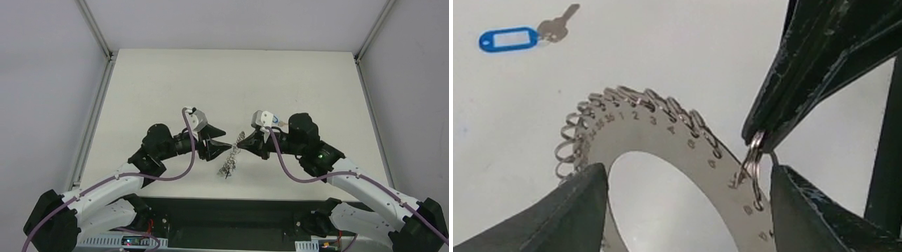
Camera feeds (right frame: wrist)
the blue tag at pixel 508,38 sideways correction ... 6.1 inches left
